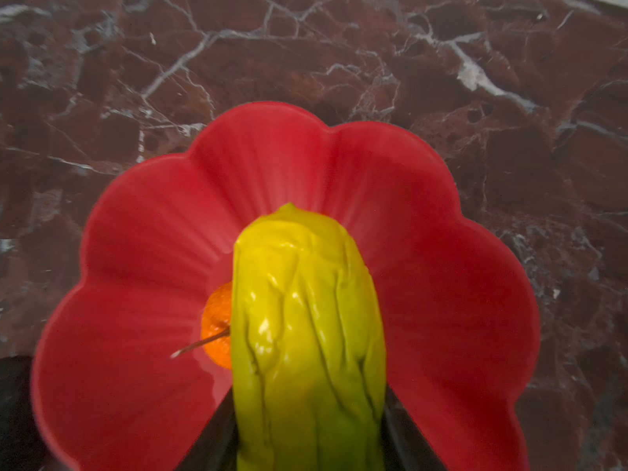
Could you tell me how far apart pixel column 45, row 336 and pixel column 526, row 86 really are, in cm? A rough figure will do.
It's about 36 cm.
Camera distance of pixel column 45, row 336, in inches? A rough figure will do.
Its depth is about 5 in.
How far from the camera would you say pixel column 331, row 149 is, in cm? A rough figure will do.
I'd say 17 cm.
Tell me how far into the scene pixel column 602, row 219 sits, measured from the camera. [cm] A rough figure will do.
Maybe 19 cm.
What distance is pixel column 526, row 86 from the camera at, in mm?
Maybe 218 mm.
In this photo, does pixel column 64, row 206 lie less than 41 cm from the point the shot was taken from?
Yep
